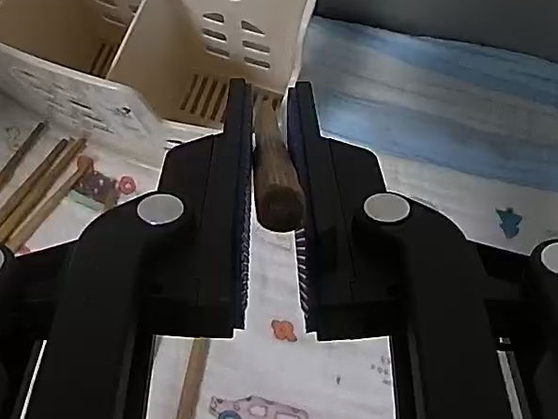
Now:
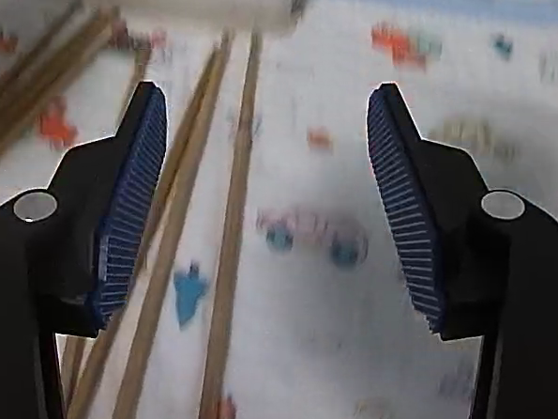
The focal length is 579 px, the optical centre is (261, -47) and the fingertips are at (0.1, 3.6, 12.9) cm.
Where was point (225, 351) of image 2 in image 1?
out of view
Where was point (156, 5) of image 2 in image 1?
[122, 152]
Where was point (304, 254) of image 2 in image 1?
out of view
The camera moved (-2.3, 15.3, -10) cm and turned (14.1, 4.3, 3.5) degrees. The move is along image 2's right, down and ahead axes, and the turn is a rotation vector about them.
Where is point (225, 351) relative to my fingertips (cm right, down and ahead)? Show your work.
Same point in image 1: out of view, so can't triangulate
Depth by eye ~ 21.4 cm
Right of the camera ~ -1.6 cm
Down from the camera ~ 17.8 cm
From the fingertips = (right, down, depth) - fingertips = (-1.6, 17.8, 21.4) - (0.1, 3.6, 12.9) = (-1.7, 14.2, 8.5) cm
Is that point where the fingertips would close? no
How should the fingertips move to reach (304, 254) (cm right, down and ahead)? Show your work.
Same point in image 1: out of view, so can't triangulate
Depth by eye ~ 25.4 cm
Right of the camera ~ 2.1 cm
Down from the camera ~ 14.6 cm
From the fingertips = (right, down, depth) - fingertips = (2.1, 14.6, 25.4) - (0.1, 3.6, 12.9) = (2.0, 11.0, 12.5) cm
Is that point where the fingertips would close? no
